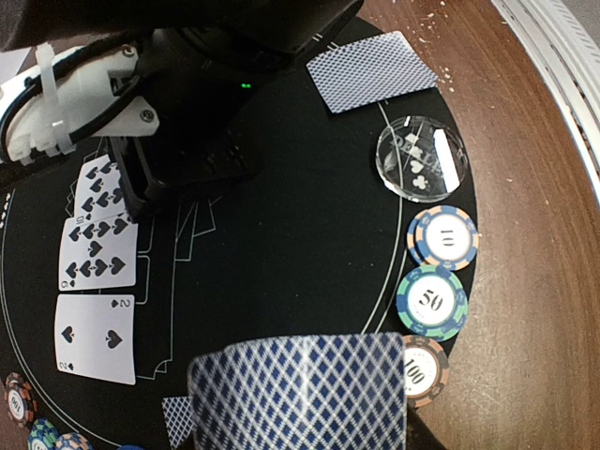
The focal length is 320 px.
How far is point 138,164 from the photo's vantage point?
0.430ft

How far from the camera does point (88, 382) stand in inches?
6.91

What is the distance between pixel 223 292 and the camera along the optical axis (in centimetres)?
18.5

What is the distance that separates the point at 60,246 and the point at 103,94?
0.187m

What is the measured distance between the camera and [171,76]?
0.103 metres

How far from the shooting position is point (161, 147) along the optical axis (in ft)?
0.397

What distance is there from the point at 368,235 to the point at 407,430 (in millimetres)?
131

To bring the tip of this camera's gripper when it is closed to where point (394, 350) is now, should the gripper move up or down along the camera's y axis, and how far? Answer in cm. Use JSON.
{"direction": "up", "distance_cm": 2.8}

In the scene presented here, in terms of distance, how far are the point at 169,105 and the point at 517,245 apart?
8.31 inches

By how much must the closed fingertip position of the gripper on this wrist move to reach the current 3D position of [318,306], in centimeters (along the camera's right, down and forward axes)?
(0.4, -1.2, 8.3)

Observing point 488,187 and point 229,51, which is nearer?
point 229,51

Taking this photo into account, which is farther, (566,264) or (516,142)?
(516,142)

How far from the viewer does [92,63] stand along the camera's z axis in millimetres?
91

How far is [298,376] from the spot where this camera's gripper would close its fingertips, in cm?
4.4

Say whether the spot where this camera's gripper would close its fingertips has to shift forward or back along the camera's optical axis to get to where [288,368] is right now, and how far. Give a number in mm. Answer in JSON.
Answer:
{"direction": "back", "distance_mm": 36}

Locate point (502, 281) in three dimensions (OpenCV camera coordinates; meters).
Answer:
(0.121, 0.029, 0.170)

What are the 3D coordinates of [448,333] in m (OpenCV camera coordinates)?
(0.078, 0.055, 0.158)

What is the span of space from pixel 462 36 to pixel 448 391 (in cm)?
29.3

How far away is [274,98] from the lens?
222 mm

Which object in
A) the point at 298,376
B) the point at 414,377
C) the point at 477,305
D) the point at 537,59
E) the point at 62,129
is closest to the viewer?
the point at 298,376

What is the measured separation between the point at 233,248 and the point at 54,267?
0.552ft

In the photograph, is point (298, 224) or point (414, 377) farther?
point (298, 224)

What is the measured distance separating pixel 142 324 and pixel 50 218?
14.8 cm

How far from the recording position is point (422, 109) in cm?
20.6

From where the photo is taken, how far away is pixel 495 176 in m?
0.189

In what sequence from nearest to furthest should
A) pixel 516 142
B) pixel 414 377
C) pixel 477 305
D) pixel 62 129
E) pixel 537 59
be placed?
pixel 62 129
pixel 414 377
pixel 477 305
pixel 516 142
pixel 537 59

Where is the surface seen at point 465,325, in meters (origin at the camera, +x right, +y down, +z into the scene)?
(0.093, 0.054, 0.166)
